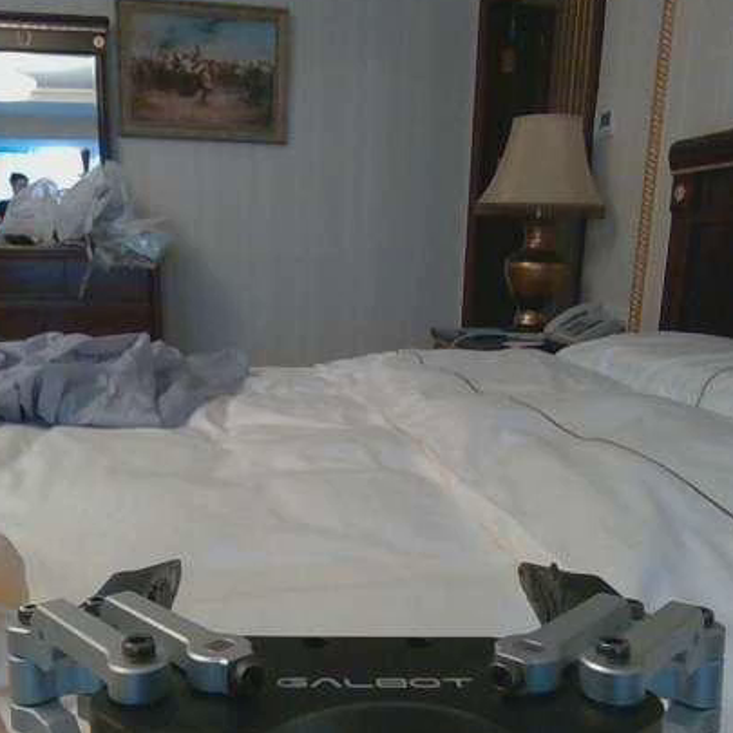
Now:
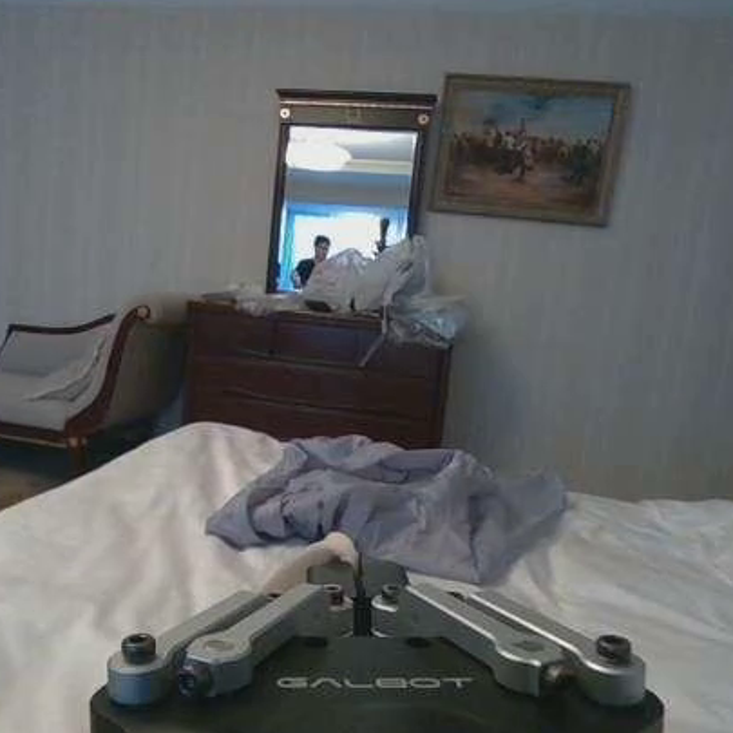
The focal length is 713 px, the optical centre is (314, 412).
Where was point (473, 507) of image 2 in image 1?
[161, 377]
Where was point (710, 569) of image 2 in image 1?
[350, 395]
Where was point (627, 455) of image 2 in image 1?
[331, 348]
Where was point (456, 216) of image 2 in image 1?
[147, 140]
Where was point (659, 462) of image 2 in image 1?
[358, 350]
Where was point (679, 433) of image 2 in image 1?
[371, 323]
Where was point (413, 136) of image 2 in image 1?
[91, 60]
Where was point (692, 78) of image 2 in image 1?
[339, 4]
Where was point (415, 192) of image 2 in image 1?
[102, 119]
